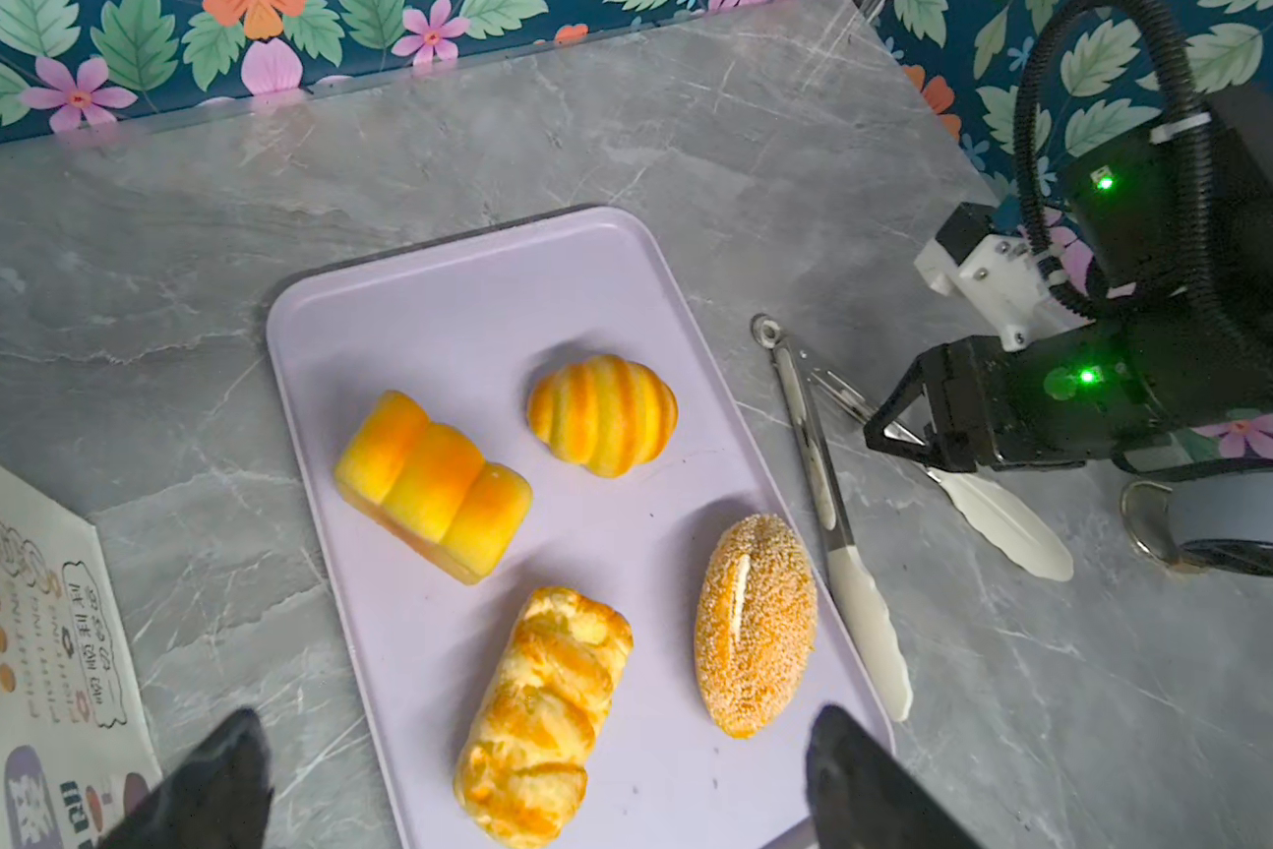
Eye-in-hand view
- Compared with the left side of the image, does the right side show more or less of the blocky loaf?
a. less
b. more
- a
- If you flipped this picture across its horizontal axis, on which side of the seeded roll at (x=756, y=626) would the blocky loaf be: right or left?
a. left
b. right
- a
- Which side edge of the image is the seeded roll at (x=756, y=626) not nearer to than the braided roll at (x=544, y=717), right or left?
a. left
b. right
- a
- A curtain is raised over the photo from its bottom edge. Which of the braided roll at (x=544, y=717) or the ridged bun gets covered first?
a. the ridged bun
b. the braided roll
- b
